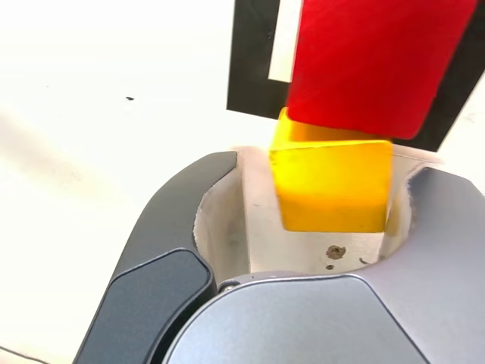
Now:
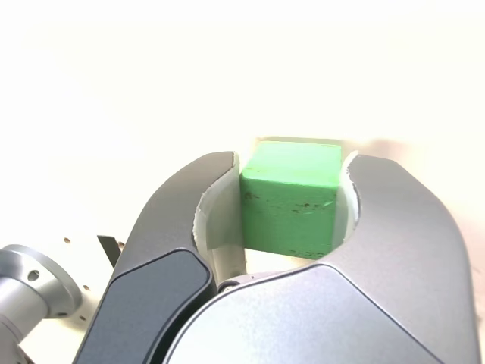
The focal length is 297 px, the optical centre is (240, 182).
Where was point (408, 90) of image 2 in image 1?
out of view
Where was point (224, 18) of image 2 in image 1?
out of view
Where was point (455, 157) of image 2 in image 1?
out of view
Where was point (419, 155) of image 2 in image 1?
out of view
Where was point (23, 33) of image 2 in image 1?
out of view
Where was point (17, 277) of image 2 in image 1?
out of view
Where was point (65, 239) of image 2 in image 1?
out of view
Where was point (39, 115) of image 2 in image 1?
out of view
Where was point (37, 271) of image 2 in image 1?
out of view
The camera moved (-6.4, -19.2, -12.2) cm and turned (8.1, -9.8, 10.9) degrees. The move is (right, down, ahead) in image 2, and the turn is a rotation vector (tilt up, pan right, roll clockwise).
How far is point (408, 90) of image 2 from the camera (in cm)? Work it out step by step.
Same point in image 1: out of view, so can't triangulate
Depth ≈ 13.5 cm
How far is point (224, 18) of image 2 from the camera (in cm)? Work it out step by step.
Same point in image 1: out of view, so can't triangulate
Depth ≈ 14.1 cm
